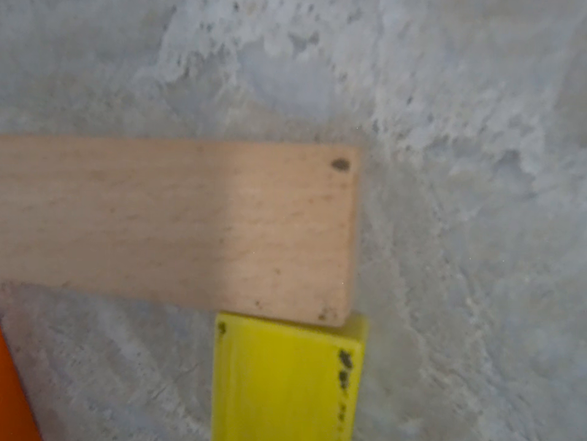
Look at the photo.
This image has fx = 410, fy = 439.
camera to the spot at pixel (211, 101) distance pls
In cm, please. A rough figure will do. 9
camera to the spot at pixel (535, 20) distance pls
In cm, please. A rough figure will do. 7
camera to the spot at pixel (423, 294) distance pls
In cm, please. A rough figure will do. 8
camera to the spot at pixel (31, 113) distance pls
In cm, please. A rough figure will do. 10
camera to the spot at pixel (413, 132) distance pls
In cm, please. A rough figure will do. 8
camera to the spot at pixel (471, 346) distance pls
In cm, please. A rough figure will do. 8
